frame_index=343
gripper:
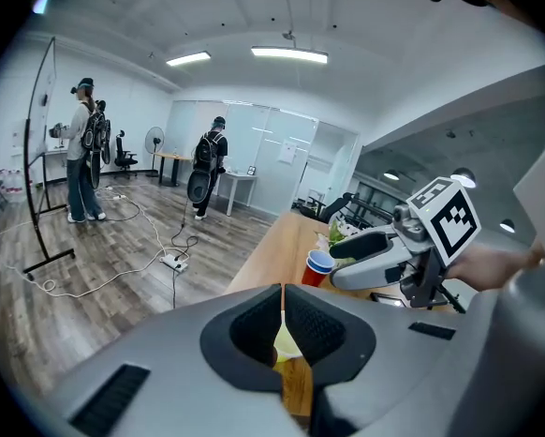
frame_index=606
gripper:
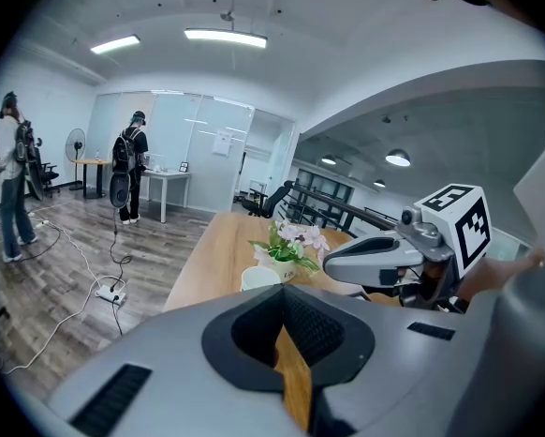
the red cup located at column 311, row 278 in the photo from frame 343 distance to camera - 1.1 feet.
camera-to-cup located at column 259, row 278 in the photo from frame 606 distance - 1.0 feet.
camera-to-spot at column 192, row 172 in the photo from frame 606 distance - 8.9 feet.
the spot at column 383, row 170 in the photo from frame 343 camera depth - 13.2 feet.
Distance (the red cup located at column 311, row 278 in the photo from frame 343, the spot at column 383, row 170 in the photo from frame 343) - 18.4 feet.
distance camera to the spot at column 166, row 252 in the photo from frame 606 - 4.6 feet.
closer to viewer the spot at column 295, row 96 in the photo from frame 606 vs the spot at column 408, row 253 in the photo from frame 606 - The spot at column 408, row 253 in the photo from frame 606.
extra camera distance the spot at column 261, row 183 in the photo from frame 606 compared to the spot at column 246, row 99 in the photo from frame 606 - 5.2 feet.
